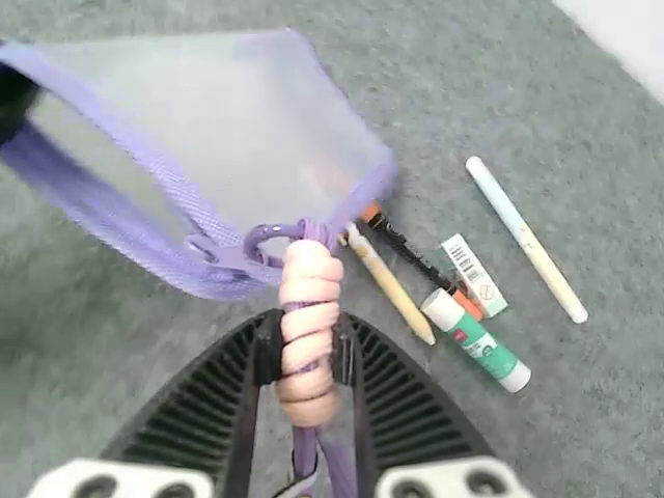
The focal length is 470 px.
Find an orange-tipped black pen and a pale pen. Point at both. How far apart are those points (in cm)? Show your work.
Orange-tipped black pen: pixel (410, 253), depth ~ 31.8 cm
Pale pen: pixel (524, 242), depth ~ 33.8 cm
Difference across the image ~ 8.5 cm
Depth difference = 33.8 - 31.8 = 2.0 cm
Distance = sqrt(difference across the image**2 + depth difference**2) = sqrt(8.5**2 + 2.0**2) = 8.7 cm
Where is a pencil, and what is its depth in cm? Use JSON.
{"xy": [390, 283], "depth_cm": 30.6}
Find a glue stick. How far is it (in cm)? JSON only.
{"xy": [478, 344], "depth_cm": 30.0}
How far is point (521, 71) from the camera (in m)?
0.390
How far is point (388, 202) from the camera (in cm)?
33.1
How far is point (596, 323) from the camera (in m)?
0.345
